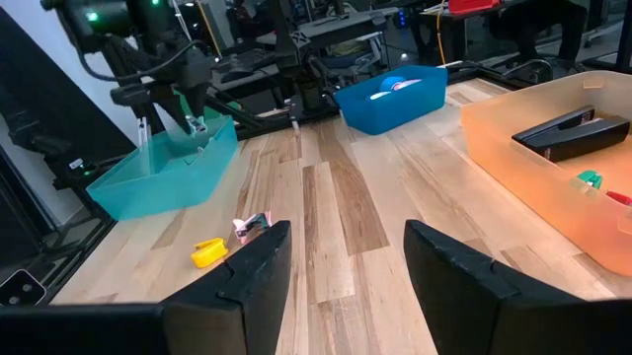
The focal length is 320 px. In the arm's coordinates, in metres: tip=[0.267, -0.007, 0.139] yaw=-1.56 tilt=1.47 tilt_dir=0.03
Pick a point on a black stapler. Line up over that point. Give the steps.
Black stapler: at (576, 133)
Where the gripper would land: below the image
Error right in the image ≈ 0.261 m
Error up in the image ≈ 0.258 m
Image right, in the arm's axes = (cos(yaw), sin(yaw)) = (cos(-1.56), sin(-1.56)) = (0.011, -1.000)
Image up, in the arm's axes = (-sin(yaw), cos(yaw)) = (1.000, 0.011)
Move = error right × image right + error up × image up = 0.261 × (0.011, -1.000) + 0.258 × (1.000, 0.011) = (0.261, -0.258) m
Target = tip + move = (0.267, -0.007) + (0.261, -0.258) = (0.528, -0.265) m
Length of the move = √(0.261² + (-0.258)²) = 0.367 m
Lined up before the move (within 0.02 m)? 0.367 ≥ 0.02, so no
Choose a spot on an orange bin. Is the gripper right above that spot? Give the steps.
Orange bin: at (591, 218)
Where the gripper would land: below the image
Error right in the image ≈ 0.169 m
Error up in the image ≈ 0.109 m
Image right, in the arm's axes = (cos(yaw), sin(yaw)) = (cos(-1.56), sin(-1.56)) = (0.011, -1.000)
Image up, in the arm's axes = (-sin(yaw), cos(yaw)) = (1.000, 0.011)
Move = error right × image right + error up × image up = 0.169 × (0.011, -1.000) + 0.109 × (1.000, 0.011) = (0.111, -0.168) m
Target = tip + move = (0.267, -0.007) + (0.111, -0.168) = (0.378, -0.175) m
Length of the move = √(0.111² + (-0.168)²) = 0.201 m
Lined up (within 0.02 m)? 0.201 ≥ 0.02, so no
